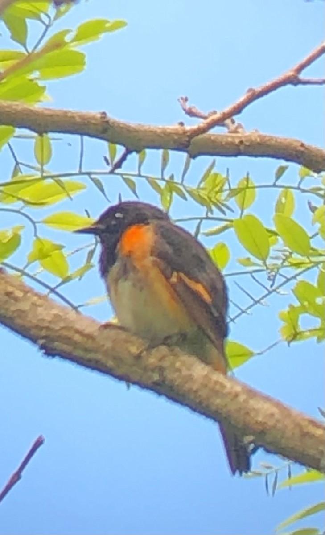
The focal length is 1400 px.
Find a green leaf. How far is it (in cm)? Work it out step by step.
Pixel: (51, 191)
Opposite edges: (21, 195), (85, 186)
Size in pixels = √((85 − 21)² + (195 − 186)²) = 65 px
True size ≈ 2.6 cm
Depth = focal length × true size ÷ size in pixels = 1400 × 2.6 ÷ 65 = 56.0 cm
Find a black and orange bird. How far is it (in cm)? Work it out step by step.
Pixel: (166, 291)
Opposite edges: (117, 205), (248, 471)
Size in pixels = √((248 − 117)² + (471 − 205)²) = 297 px
True size ≈ 12.2 cm
Depth = focal length × true size ÷ size in pixels = 1400 × 12.2 ÷ 297 = 57.5 cm
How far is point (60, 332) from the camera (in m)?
0.49
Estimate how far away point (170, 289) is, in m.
0.57
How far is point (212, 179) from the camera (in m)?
0.60
